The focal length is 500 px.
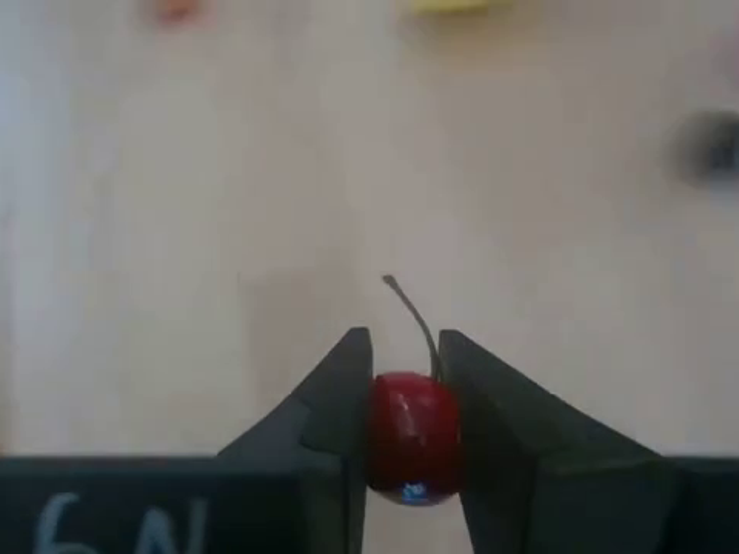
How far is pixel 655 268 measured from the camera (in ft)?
0.57

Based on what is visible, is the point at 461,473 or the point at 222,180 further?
the point at 222,180

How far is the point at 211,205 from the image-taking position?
0.667ft

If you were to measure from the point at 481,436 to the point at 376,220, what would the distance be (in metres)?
0.12

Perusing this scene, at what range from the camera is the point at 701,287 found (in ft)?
0.56

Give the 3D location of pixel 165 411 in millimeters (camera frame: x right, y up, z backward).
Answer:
(-74, -49, -180)

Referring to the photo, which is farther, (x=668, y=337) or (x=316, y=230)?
(x=316, y=230)

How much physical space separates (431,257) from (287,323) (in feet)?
0.19

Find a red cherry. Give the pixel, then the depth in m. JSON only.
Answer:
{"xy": [410, 434], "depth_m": 0.082}

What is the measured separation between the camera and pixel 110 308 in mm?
195

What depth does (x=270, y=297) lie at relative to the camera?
189 millimetres

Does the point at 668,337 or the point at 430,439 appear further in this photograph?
the point at 668,337

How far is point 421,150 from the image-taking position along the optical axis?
20.0 centimetres

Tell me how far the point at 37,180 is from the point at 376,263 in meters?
0.16

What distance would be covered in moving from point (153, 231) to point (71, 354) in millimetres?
57

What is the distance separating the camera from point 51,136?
8.83 inches

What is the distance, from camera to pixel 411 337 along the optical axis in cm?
17.8

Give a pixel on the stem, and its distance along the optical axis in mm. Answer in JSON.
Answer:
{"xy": [417, 319], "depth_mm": 180}

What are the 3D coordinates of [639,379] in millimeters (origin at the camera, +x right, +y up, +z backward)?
(89, -34, -165)
